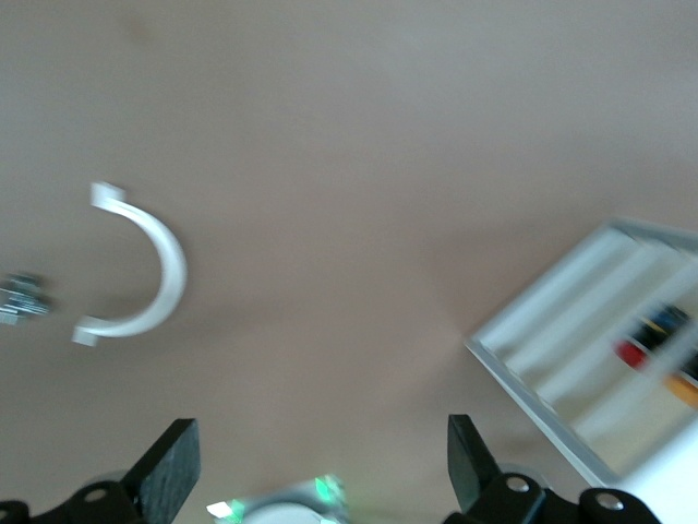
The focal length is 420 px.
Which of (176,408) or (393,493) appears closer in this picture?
(176,408)

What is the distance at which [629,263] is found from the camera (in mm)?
550

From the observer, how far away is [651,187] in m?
0.598

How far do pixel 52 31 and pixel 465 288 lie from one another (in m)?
0.558

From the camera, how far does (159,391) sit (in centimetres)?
55.5

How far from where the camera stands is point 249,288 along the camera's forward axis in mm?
539

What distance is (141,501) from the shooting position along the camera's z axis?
0.367 ft

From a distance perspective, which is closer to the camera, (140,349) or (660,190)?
(140,349)

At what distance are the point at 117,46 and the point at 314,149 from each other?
0.744 feet

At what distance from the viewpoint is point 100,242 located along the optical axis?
0.487m

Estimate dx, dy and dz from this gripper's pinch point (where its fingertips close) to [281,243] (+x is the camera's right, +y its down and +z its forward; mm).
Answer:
(-78, -91, 365)

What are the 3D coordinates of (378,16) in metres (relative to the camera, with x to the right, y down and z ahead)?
(0.030, -0.278, 0.467)

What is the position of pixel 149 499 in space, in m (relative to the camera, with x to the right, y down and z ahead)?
(-0.056, 0.064, 0.115)

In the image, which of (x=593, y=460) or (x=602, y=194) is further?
(x=602, y=194)

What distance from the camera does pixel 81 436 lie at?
0.554 m

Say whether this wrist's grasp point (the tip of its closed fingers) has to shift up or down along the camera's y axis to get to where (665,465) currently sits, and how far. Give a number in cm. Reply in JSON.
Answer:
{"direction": "down", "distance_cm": 11.7}

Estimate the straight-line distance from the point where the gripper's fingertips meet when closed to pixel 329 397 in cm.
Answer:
46.3

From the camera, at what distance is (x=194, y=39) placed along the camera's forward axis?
44.2 cm

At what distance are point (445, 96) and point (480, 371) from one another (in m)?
0.399

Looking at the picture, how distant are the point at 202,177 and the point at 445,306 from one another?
1.187 ft

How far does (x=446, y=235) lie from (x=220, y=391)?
14.60 inches

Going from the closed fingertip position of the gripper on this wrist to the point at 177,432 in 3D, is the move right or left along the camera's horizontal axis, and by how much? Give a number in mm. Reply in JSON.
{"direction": "left", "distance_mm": 47}

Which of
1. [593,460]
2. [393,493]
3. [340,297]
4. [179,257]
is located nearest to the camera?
[593,460]

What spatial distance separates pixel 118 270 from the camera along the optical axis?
0.500m

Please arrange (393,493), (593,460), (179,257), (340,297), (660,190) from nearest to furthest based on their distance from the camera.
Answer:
(593,460) → (179,257) → (340,297) → (660,190) → (393,493)

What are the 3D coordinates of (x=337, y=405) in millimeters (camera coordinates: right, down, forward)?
(-22, 202, 616)

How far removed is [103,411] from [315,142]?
0.442 meters
